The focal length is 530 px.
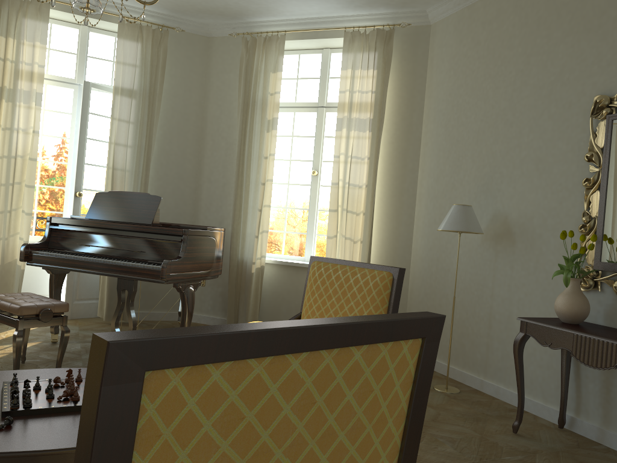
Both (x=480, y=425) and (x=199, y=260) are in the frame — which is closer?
(x=480, y=425)

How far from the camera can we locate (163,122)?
6371 mm

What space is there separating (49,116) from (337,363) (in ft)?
20.6

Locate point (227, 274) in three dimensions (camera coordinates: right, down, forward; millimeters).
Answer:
(-966, 514, 6372)

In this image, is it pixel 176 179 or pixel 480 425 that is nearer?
pixel 480 425

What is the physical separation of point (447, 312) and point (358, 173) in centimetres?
170

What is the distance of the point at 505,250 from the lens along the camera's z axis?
442 centimetres

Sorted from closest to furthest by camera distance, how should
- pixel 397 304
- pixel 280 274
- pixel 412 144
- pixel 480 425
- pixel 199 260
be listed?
pixel 397 304
pixel 480 425
pixel 199 260
pixel 412 144
pixel 280 274

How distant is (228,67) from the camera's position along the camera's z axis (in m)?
6.45

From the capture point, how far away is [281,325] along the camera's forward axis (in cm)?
77

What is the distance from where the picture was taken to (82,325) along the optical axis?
5.76 m

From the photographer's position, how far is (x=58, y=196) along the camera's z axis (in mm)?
6218

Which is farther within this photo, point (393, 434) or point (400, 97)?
point (400, 97)

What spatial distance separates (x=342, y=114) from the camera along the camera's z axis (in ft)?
18.8

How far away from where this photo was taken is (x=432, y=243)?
5.30 m

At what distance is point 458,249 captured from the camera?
4473 mm

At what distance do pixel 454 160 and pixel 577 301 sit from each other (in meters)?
2.06

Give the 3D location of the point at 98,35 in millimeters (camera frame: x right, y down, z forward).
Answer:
(-2490, -2318, 6335)

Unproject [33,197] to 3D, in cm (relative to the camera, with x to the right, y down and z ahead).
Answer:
(-292, -36, 568)

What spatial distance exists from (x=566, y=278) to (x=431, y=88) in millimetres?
2780

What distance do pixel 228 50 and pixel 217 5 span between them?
0.68 m

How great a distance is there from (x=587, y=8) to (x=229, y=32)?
4.00 metres

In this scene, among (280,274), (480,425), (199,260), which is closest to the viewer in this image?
(480,425)
